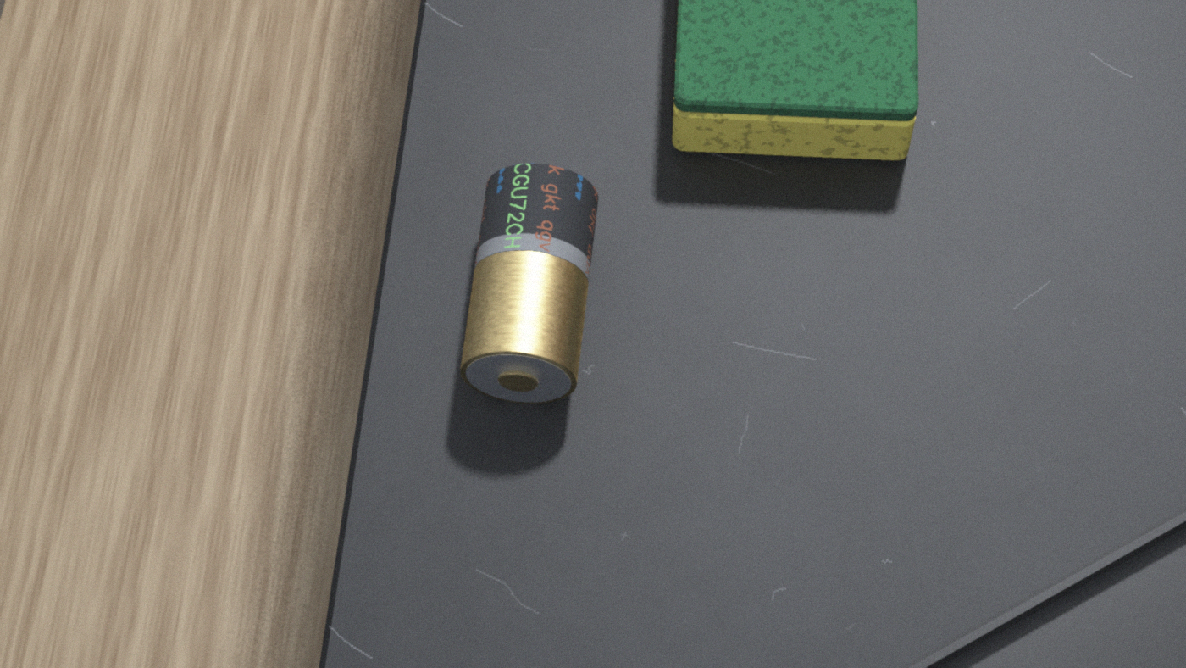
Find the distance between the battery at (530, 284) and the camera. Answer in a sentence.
The picture puts the battery at (530, 284) at a depth of 667 mm.

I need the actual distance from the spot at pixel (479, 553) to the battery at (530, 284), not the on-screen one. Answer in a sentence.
The vector from the spot at pixel (479, 553) to the battery at (530, 284) has a length of 76 mm.

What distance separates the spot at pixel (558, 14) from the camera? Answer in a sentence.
From the lens, the spot at pixel (558, 14) is about 748 mm away.

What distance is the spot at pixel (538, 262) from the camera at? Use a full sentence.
The distance between the camera and the spot at pixel (538, 262) comes out to 671 mm.

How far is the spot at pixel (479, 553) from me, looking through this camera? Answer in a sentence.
In camera coordinates, the spot at pixel (479, 553) has a depth of 666 mm.

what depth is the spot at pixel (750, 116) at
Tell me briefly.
The depth of the spot at pixel (750, 116) is 705 mm.

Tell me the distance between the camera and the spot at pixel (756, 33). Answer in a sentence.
The range from the camera to the spot at pixel (756, 33) is 710 mm.

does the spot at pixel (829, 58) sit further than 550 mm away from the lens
Yes

